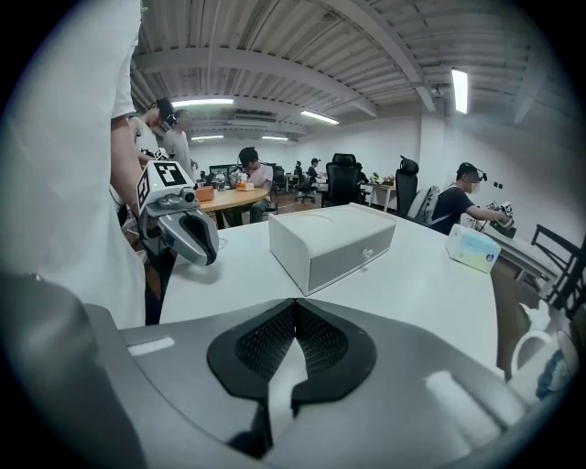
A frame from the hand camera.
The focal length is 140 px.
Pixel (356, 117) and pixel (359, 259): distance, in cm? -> roughly 515.3 centimetres
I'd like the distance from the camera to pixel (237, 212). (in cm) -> Looks like 118.6 centimetres.
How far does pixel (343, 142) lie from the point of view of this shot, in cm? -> Looks like 395.6 centimetres.
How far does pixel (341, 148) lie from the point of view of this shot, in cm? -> The camera is 406.4 centimetres from pixel (341, 148).
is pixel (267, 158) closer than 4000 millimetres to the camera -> no
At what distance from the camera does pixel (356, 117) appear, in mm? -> Its depth is about 3373 millimetres.
